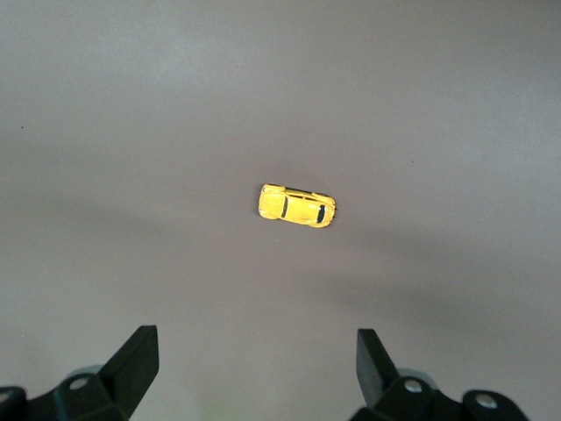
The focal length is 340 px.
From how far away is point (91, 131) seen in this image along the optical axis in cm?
48.6

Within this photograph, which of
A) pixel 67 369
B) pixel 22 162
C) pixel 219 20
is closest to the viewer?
pixel 219 20

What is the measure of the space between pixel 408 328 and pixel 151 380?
46.3cm

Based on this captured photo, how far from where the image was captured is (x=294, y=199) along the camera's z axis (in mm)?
453

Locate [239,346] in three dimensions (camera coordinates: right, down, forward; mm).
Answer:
(-70, 217, 549)

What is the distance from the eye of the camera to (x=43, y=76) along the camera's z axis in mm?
473

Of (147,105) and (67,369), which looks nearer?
(147,105)

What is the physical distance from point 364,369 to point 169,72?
1.484ft

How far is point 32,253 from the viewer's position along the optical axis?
0.537 m

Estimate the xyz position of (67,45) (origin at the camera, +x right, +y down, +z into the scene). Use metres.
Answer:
(-0.295, -0.229, 0.462)

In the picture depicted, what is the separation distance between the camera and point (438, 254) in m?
0.490

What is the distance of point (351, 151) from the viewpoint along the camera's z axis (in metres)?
0.467

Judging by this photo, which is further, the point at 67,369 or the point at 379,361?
the point at 67,369

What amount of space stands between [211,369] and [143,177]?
0.332 m

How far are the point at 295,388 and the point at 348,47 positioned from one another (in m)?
0.524

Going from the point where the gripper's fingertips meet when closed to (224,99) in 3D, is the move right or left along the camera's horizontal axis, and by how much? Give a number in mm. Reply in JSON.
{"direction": "left", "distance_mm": 68}

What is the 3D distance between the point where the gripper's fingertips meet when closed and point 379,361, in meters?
0.064

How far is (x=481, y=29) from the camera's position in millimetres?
421

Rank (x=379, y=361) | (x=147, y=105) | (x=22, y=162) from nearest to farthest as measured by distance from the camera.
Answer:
(x=379, y=361) → (x=147, y=105) → (x=22, y=162)

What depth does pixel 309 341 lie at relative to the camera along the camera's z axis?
1.762 ft

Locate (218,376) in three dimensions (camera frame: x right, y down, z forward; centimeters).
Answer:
(-10.7, 27.6, 56.5)

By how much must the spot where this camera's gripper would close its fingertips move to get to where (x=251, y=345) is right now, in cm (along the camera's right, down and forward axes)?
(-4.0, 15.5, 38.3)

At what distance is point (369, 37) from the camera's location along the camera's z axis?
17.02 inches

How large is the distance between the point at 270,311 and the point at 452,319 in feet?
0.911

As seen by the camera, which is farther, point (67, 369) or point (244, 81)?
point (67, 369)

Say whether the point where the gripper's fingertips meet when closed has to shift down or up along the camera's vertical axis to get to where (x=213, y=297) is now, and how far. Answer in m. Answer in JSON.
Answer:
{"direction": "down", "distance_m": 0.075}

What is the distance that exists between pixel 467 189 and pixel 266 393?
44.9 cm
